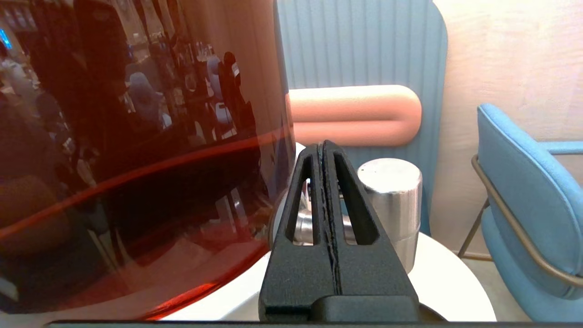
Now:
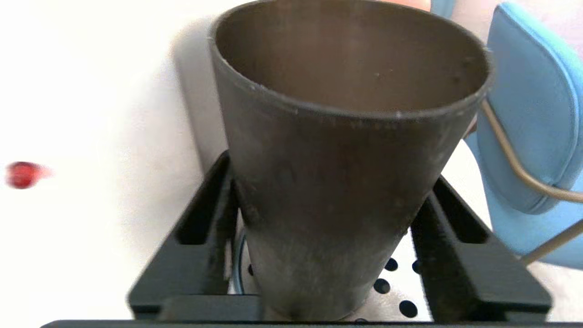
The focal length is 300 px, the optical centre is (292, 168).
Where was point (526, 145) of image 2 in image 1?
[538, 235]
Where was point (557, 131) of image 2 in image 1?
[561, 227]
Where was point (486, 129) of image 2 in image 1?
[496, 212]
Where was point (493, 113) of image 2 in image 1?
[498, 198]
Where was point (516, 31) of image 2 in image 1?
[498, 135]
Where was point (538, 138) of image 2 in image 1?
[546, 231]
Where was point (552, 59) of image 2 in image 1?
[536, 166]
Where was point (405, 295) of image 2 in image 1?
out of view
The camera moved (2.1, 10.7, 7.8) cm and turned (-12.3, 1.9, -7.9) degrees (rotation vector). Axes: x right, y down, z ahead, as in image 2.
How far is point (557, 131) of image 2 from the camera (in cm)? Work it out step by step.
Match in image 1: (561, 227)
Lens distortion: small
Corrected for the turn = (561, 227) rotated by (12.3, -1.9, 7.9) degrees = (530, 195)
Parallax in y = 195 - 131 = 64 px
Pixels from centre = 195 - 168 = 27 px
Depth = (focal length × move down - pixels from centre × move ahead) / parallax = (300 × 10.7 - 27 × 7.8) / 64 = (3210 - 210.6) / 64 = 2999.4 / 64 = 46.9 cm
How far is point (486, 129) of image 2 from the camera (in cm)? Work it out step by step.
Match in image 1: (496, 212)
Lens distortion: small
Corrected for the turn = (496, 212) rotated by (12.3, -1.9, 7.9) degrees = (475, 173)
Parallax in y = 173 - 129 = 44 px
Pixels from centre = 173 - 168 = 5 px
Depth = (focal length × move down - pixels from centre × move ahead) / parallax = (300 × 10.7 - 5 × 7.8) / 44 = (3210 - 39) / 44 = 3171 / 44 = 72.1 cm
